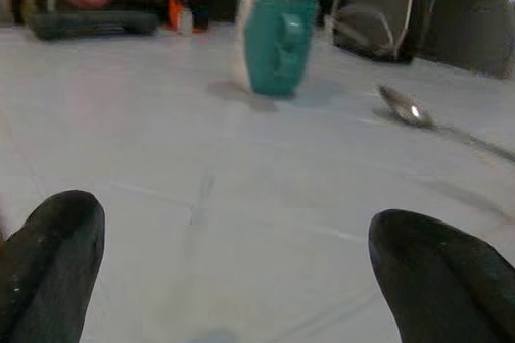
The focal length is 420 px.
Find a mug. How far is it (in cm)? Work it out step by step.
Pixel: (275, 22)
Endpoints: (236, 34), (308, 50)
Apparent size = √((308 - 236)² + (50 - 34)²) = 74 px
Real size ≈ 7.2 cm
Depth = focal length · real size / apparent size = 420 · 7.2 / 74 = 40.9 cm
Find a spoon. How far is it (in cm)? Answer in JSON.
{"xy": [405, 107], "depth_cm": 39.8}
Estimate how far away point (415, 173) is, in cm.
30.8
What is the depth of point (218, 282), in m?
0.188
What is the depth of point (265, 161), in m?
0.302
